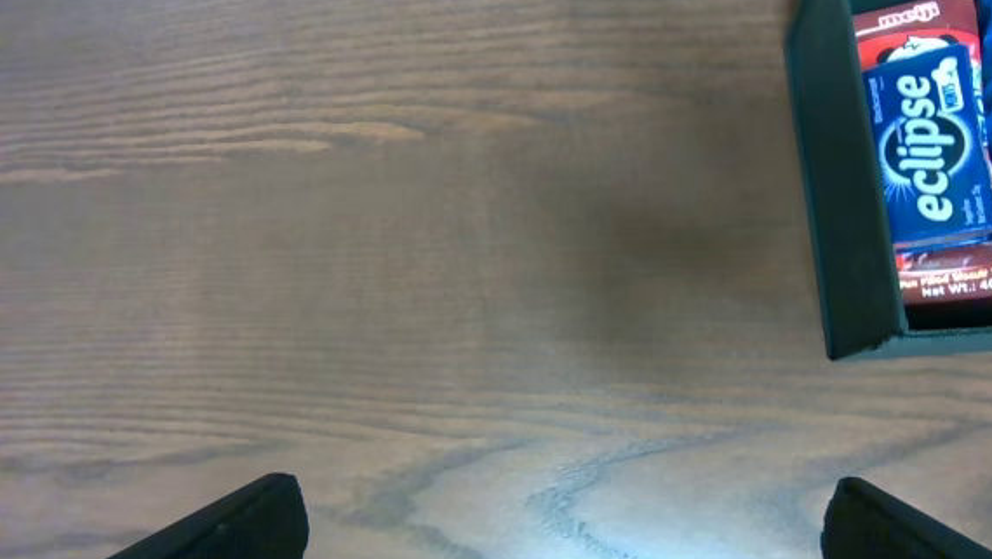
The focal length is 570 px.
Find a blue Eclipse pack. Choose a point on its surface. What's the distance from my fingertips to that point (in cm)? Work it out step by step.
Where the fingertips would meet: at (554, 507), depth ≈ 9.5 cm
Blue Eclipse pack: at (944, 216), depth ≈ 21.0 cm
Forward = object depth - fingertip depth = 21.0 - 9.5 = 11.5 cm
Right of the fingertips ≈ 14.5 cm
Down from the fingertips ≈ -6.8 cm
Total distance = sqrt(forward^2 + right^2 + down^2) = sqrt(11.5^2 + 14.5^2 + (-6.8)^2) = 19.7 cm
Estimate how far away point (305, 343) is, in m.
0.329
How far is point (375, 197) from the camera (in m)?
0.340
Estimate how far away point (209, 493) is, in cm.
32.1
